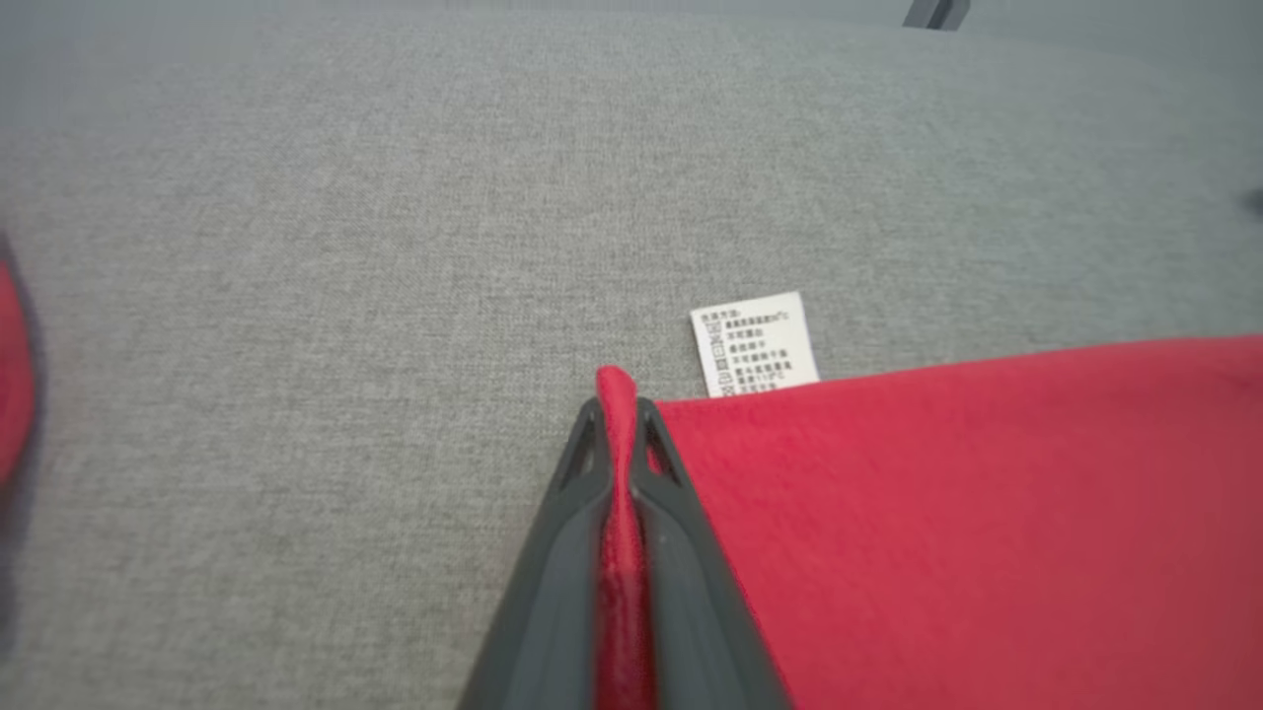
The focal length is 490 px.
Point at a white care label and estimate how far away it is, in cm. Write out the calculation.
Position in the image: (754, 347)
Endpoints: (698, 356), (808, 335)
Size in the image = √((808 − 698)² + (356 − 335)²) = 112 px
Actual size ≈ 2.7 cm
Depth = focal length × actual size ÷ size in the image = 490 × 2.7 ÷ 112 = 11.8 cm
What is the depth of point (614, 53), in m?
0.189
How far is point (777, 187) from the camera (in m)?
0.146
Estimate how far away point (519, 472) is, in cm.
9.9
